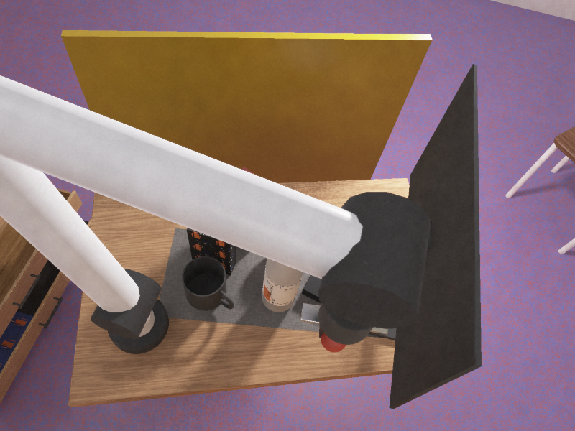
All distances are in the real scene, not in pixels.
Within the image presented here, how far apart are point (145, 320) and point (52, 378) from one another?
3.886 ft

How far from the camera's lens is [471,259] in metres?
0.601

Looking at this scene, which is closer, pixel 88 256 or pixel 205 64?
pixel 88 256

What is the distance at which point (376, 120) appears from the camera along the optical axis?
4.236 ft

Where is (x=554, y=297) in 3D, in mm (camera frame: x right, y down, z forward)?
(1272, 389, 2113)

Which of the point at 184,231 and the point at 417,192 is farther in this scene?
the point at 184,231

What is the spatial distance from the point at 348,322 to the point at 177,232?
0.651m

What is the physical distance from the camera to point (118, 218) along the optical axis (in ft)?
3.506

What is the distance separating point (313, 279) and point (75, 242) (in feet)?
1.765

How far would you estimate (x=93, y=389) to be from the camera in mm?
867

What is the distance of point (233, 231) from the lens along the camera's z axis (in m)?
0.395

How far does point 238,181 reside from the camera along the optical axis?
39.5cm

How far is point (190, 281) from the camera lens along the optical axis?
99.8 centimetres

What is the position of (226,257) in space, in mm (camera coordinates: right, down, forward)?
(-131, 90, 945)

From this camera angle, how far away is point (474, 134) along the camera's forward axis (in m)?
0.711

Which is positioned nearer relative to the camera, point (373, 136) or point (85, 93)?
point (85, 93)

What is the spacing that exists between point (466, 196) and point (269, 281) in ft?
1.308
